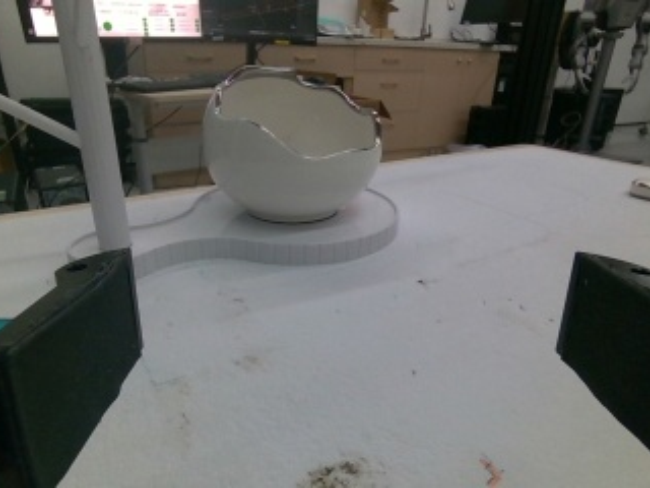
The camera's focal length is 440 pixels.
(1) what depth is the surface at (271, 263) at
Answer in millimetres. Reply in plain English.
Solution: Somewhere near 300mm.
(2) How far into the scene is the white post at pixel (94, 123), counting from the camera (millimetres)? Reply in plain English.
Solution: Its depth is about 243mm.
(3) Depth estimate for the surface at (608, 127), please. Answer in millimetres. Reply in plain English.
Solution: 3621mm or so.
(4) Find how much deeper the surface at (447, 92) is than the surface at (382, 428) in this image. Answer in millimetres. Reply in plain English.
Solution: Estimated 3078mm.
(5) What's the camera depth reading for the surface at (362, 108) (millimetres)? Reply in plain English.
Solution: The camera is 361mm from the surface at (362, 108).
